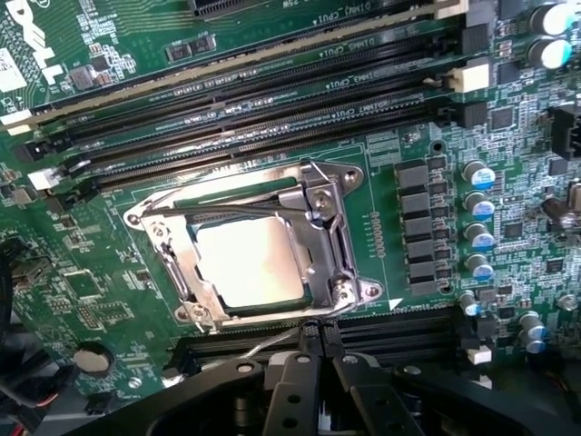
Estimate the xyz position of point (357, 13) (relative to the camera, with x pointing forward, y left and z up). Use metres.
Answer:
(0.110, -0.021, 0.065)

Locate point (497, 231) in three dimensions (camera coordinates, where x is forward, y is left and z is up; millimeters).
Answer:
(142, -83, -4)

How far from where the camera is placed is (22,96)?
134 mm

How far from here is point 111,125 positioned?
0.13 metres

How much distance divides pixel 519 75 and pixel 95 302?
0.21m

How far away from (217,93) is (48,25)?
62mm

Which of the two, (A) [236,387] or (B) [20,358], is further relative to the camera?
(B) [20,358]

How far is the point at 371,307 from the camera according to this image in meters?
0.17

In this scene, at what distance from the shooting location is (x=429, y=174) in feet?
0.44

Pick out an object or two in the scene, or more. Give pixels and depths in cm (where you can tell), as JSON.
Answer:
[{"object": "cpu", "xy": [250, 260], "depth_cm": 15.1}, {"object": "thin metal lever wire", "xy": [272, 341]}, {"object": "green motherboard", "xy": [83, 292], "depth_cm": 18.2}]

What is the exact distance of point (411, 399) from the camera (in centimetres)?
8.5

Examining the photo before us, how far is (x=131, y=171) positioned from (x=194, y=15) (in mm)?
65

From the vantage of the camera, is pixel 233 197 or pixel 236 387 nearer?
pixel 236 387

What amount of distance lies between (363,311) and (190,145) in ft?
0.35

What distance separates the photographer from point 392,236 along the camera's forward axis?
0.485 feet

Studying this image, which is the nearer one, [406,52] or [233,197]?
[406,52]

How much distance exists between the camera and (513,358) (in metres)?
0.18

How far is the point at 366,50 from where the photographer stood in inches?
4.52
